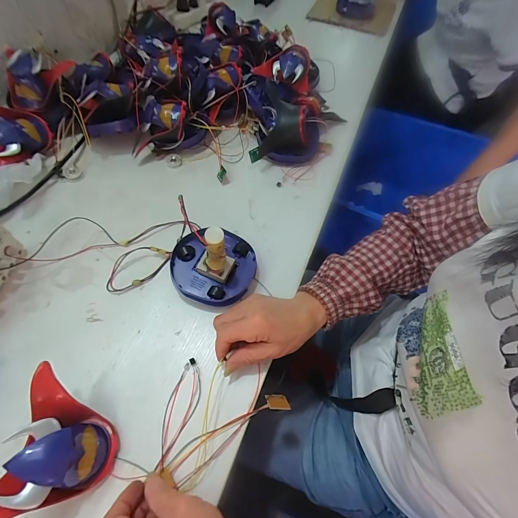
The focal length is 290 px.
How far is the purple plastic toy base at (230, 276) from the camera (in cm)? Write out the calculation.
Edges: (169, 267), (257, 267)
Actual span ≈ 10.8 cm
Span in pixels = 257 − 169 = 88 px
Distance = focal length × actual span / span in pixels = 290 × 10.8 / 88 = 35.6 cm
